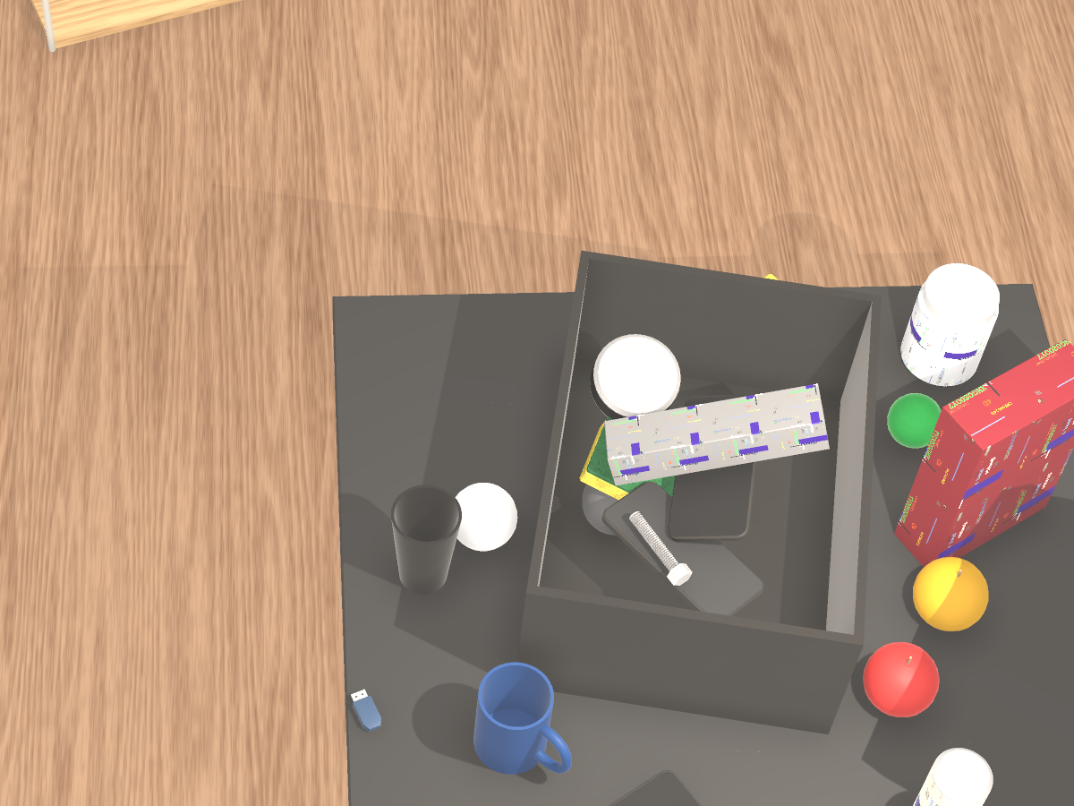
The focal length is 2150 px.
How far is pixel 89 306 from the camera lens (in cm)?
303.1

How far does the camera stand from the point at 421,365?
7.364ft

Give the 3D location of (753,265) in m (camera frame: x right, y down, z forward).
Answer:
(0.318, -0.202, 3.164)

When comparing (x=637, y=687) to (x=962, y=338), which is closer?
(x=637, y=687)

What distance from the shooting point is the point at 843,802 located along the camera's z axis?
1985 mm

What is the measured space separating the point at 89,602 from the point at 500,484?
81.5 cm

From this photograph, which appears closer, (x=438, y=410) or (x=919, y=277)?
(x=438, y=410)

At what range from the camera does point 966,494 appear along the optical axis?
2023 millimetres

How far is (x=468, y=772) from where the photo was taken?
1976 mm

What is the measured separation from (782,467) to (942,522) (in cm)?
19.3

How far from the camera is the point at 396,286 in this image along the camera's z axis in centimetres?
309.3

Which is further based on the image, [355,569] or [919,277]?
[919,277]

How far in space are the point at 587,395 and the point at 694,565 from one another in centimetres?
29.3

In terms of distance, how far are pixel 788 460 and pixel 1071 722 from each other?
1.259 ft

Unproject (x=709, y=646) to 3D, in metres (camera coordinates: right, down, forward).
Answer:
(0.154, 0.218, 1.925)

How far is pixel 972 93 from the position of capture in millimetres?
3406

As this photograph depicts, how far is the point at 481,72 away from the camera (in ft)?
11.009
